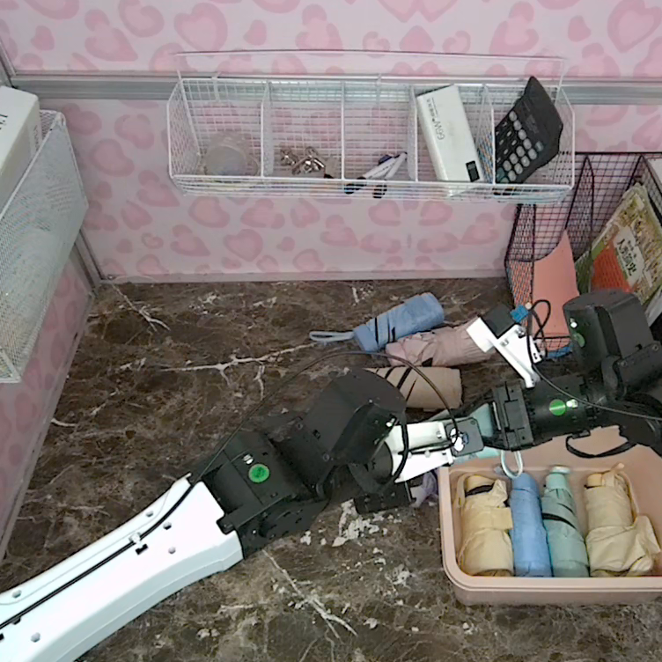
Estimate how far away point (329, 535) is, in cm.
91.6
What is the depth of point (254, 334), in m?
1.152
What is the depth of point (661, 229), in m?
0.990
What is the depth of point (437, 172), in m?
0.947
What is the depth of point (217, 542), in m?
0.460
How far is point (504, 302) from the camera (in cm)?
119.0
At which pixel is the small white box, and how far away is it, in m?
(447, 122), 0.929 m
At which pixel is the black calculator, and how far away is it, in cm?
(525, 137), 93.6 cm
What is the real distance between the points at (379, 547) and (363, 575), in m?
0.043
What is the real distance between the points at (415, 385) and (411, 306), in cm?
19.1
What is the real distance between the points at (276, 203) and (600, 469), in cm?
68.4
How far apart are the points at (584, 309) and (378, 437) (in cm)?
22.1
